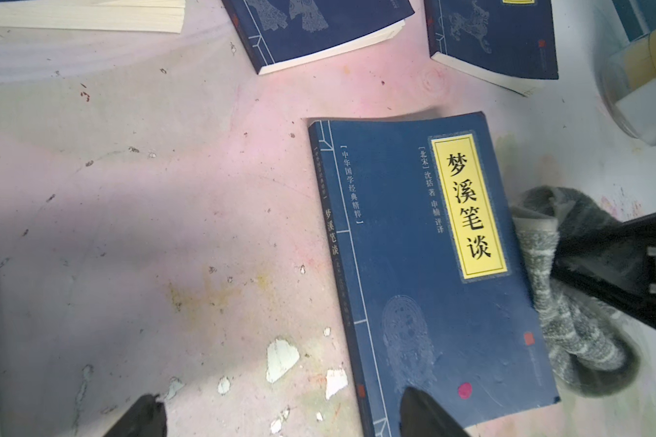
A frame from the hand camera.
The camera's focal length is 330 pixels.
<question>how far sideways is the grey cloth at pixel (575, 328) from the tool tip
(in millimetres) Roughly is fine. Use signs: + is right.</question>
<answer>+193</answer>
<question>tcp to the grey cloth at pixel (575, 328) along the approach axis, how far
(in millimetres) Roughly is fine.</question>
<answer>97</answer>
